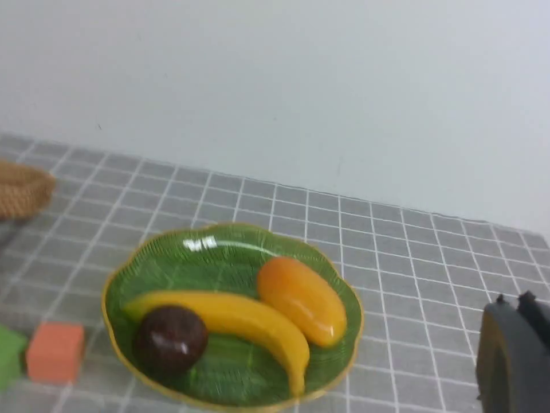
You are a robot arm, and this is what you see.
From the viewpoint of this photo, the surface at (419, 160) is 744 millimetres away.
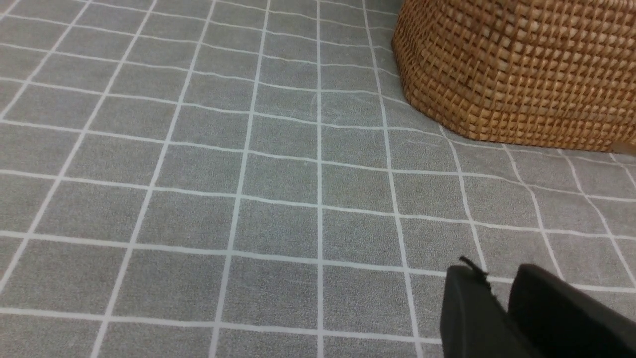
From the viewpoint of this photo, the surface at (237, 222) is 248 millimetres away.
